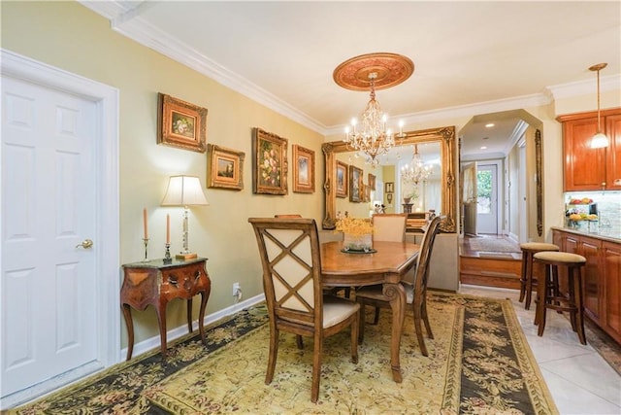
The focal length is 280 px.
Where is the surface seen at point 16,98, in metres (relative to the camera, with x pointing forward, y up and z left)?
(1.73, 0.67, 1.80)

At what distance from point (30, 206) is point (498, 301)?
4510mm

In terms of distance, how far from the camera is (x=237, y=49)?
2.62 m

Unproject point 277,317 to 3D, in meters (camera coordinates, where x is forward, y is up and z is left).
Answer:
(1.85, -0.72, 0.22)

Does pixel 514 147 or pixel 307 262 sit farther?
pixel 514 147

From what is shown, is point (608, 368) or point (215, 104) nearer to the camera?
point (608, 368)

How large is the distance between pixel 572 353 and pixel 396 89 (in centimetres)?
306

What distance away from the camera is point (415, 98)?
3.79m

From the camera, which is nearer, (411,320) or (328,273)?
(328,273)

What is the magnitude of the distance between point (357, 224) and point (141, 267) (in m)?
1.70

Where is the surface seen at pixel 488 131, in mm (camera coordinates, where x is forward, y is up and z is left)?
(5680, 1517, -3569)

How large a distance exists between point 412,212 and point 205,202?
3501mm

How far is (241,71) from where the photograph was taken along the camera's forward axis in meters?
3.05

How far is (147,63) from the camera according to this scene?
2.36 m

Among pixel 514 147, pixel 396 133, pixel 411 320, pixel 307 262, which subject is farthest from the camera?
pixel 514 147

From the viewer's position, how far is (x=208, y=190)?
2887mm

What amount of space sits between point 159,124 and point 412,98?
10.1 feet

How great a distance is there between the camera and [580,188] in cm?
338

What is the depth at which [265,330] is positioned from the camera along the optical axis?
2645 mm

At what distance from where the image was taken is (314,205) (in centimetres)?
493

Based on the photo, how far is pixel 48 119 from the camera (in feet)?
6.10

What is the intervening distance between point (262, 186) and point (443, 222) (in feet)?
8.61

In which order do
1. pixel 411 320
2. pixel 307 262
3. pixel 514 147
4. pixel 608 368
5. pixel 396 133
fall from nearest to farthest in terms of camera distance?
pixel 307 262
pixel 608 368
pixel 411 320
pixel 396 133
pixel 514 147
